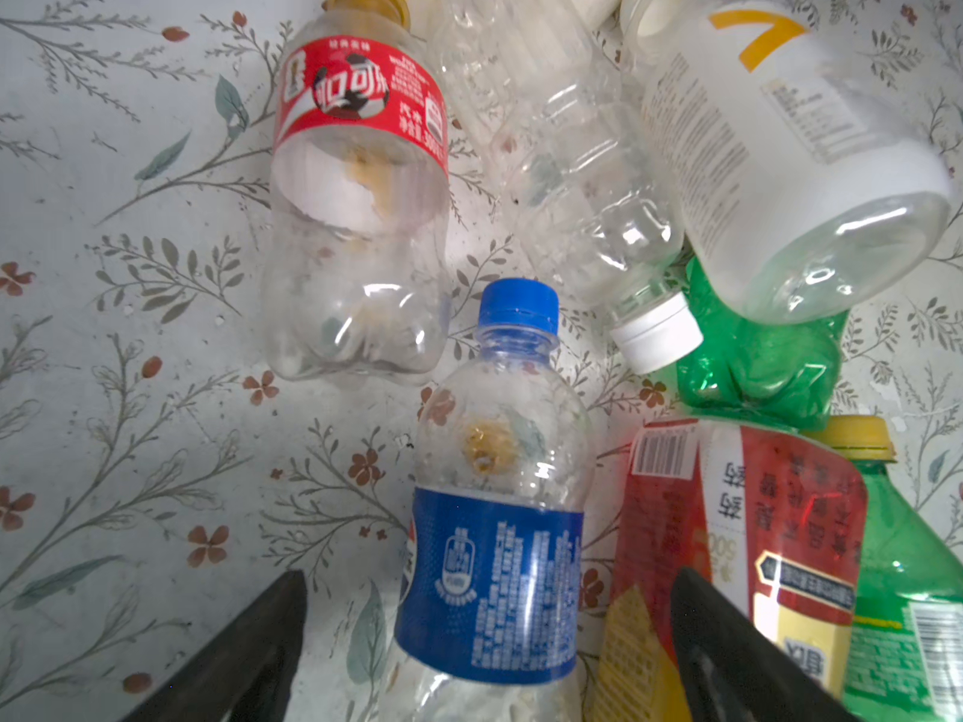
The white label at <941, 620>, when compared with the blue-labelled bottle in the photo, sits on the right.
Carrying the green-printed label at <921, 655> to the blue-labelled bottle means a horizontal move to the left in the frame.
